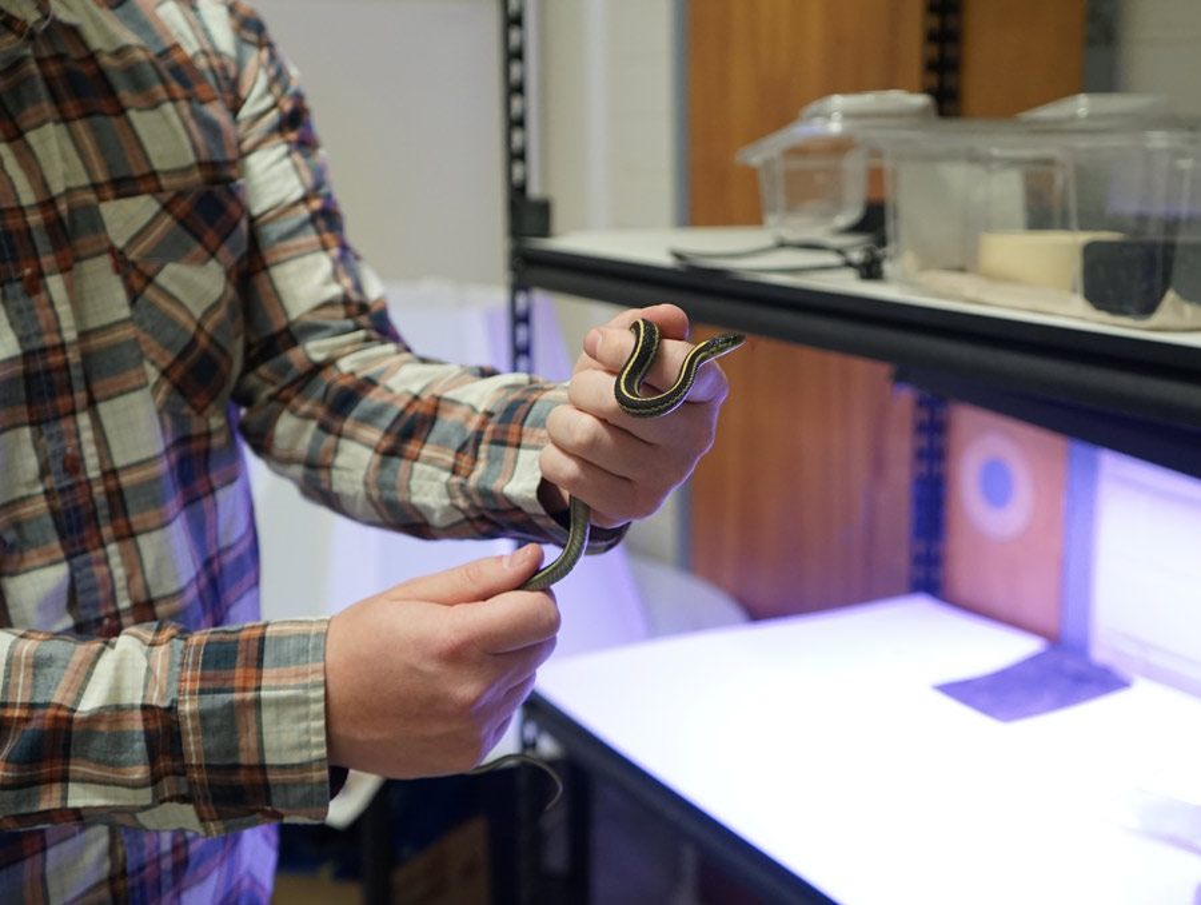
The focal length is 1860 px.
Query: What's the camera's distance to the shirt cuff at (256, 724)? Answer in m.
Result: Approximately 1.00m.
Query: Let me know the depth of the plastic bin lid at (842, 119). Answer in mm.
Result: Approximately 1282mm.
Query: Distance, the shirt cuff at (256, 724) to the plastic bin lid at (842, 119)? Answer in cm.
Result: Approximately 59cm.
